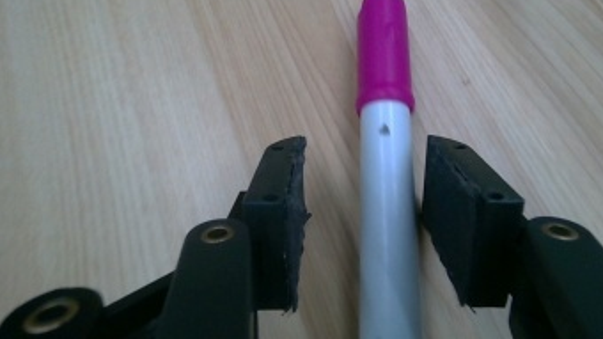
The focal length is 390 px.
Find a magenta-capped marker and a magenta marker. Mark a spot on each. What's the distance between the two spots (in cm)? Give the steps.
Magenta-capped marker: at (382, 25), depth ≈ 12.4 cm
Magenta marker: at (389, 268), depth ≈ 9.5 cm
Offset across the image ≈ 6.9 cm
Depth offset = 12.4 − 9.5 = 2.9 cm
Total distance = √(offset across the image² + depth offset²) = √(6.9² + 2.9²) = 7.5 cm
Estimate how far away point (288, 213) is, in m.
0.07
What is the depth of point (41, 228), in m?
0.11
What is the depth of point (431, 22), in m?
0.14
